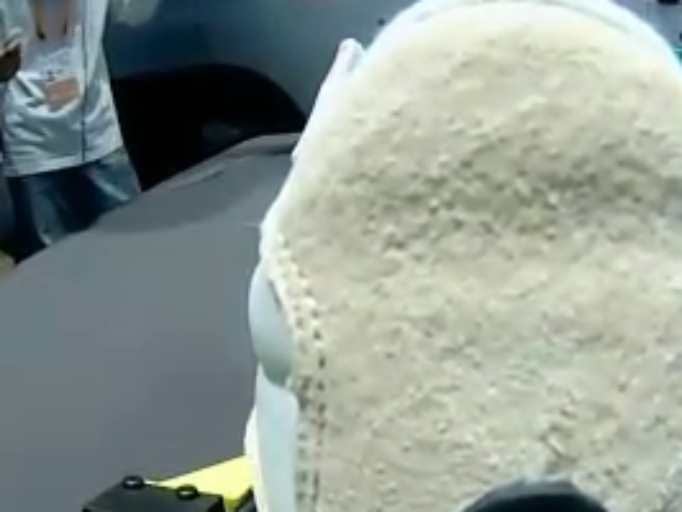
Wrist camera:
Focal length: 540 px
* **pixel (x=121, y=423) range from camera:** 8 in
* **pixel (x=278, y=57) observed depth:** 99 in
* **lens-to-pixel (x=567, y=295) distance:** 2 in
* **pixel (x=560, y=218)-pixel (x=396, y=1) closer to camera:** Pixel (x=560, y=218)
